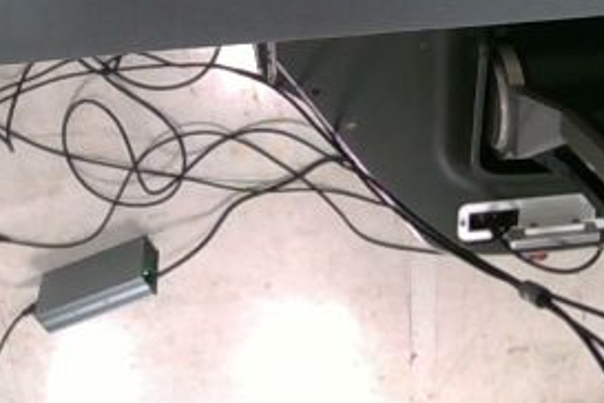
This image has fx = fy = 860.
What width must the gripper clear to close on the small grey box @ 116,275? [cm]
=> 10.2
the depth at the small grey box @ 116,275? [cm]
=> 148.6
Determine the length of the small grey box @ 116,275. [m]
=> 0.232
